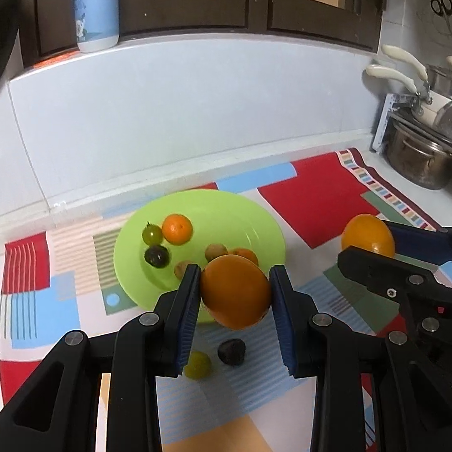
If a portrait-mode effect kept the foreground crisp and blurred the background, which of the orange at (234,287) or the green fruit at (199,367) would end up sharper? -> the orange
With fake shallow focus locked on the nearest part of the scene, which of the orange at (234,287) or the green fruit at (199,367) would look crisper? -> the orange
